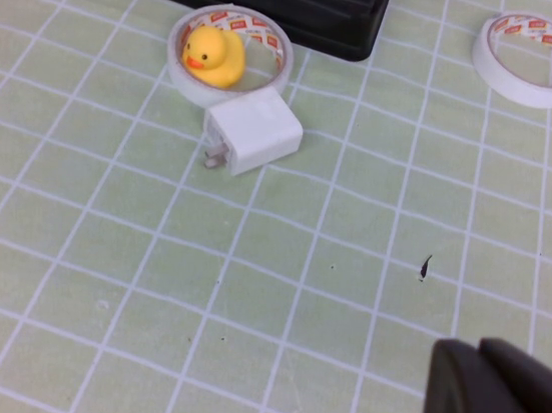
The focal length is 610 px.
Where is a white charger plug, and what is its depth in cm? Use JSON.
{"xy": [253, 131], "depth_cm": 39.9}
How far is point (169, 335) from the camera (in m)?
0.351
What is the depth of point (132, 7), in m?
0.480
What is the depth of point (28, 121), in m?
0.414
